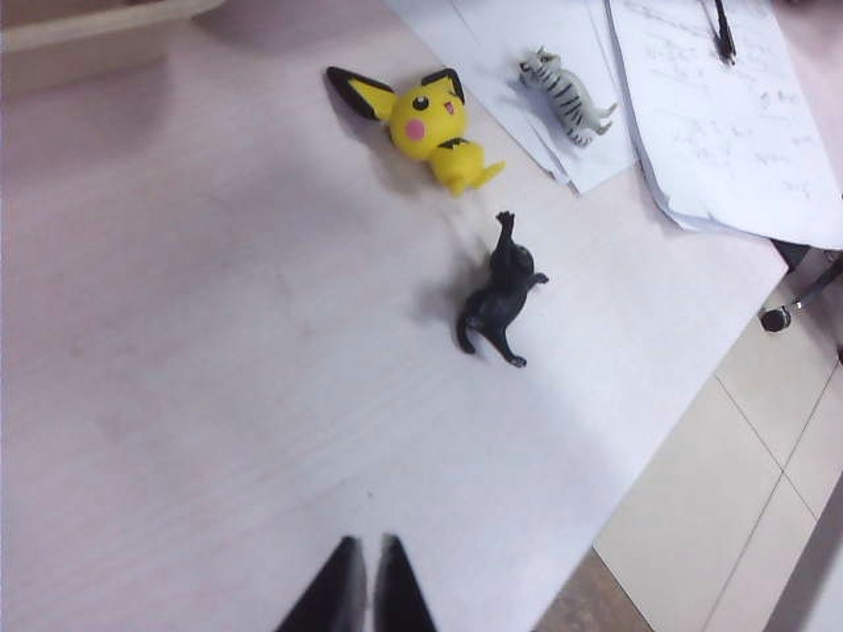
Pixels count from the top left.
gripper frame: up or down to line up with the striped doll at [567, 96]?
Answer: Up.
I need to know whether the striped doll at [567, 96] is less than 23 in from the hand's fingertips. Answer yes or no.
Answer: Yes.
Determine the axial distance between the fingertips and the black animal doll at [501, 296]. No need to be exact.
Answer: ~15 cm.
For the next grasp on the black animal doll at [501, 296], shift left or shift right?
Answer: Right.
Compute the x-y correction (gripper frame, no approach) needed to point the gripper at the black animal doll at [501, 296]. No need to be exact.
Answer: Right 4 cm, then down 3 cm.
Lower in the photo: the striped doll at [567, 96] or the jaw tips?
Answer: The jaw tips.
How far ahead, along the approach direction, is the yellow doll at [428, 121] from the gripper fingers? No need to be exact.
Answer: ~19 cm.
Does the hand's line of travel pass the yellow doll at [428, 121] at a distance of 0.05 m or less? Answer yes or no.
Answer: Yes.
